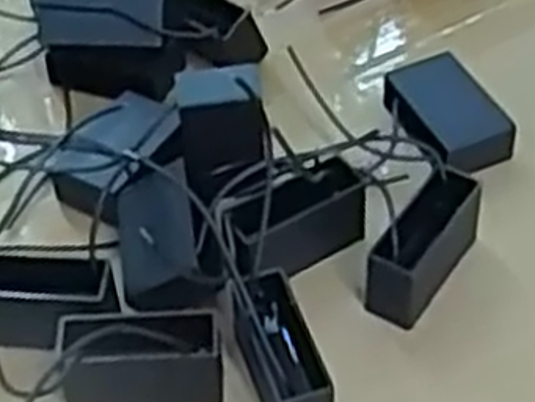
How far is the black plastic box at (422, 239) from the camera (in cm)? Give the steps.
Edge pixels: (473, 178), (374, 315)
True size ≈ 5.6 cm
Size in the image = sqrt((473 - 374)^2 + (315 - 178)^2) = 169 px
Focal length ≈ 1150 px
Distance = focal length * true size / size in the image = 1150 * 5.6 / 169 = 38.1 cm
